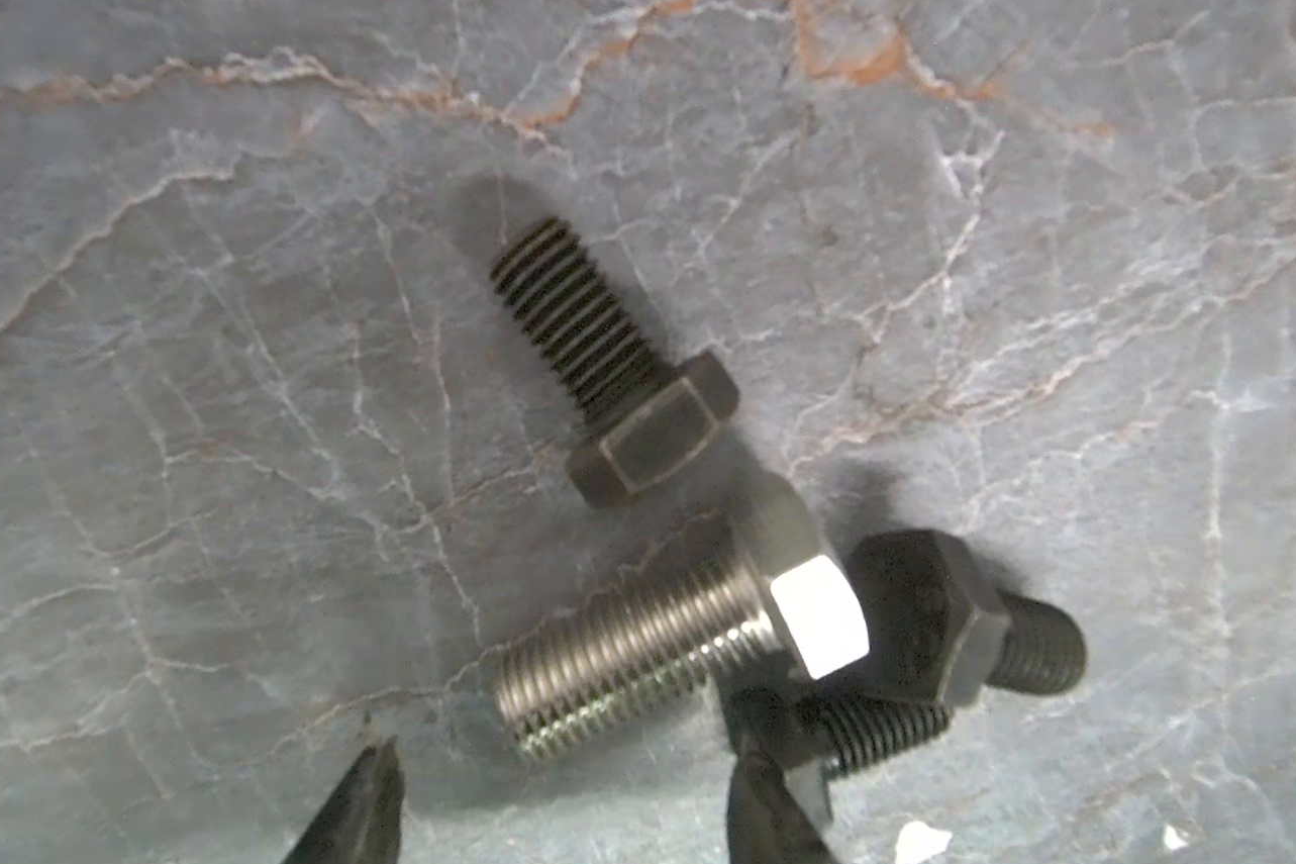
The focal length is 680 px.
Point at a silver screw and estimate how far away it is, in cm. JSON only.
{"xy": [612, 661], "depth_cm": 8.9}
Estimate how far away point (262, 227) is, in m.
0.089
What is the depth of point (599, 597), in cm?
9.7
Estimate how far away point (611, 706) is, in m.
0.089
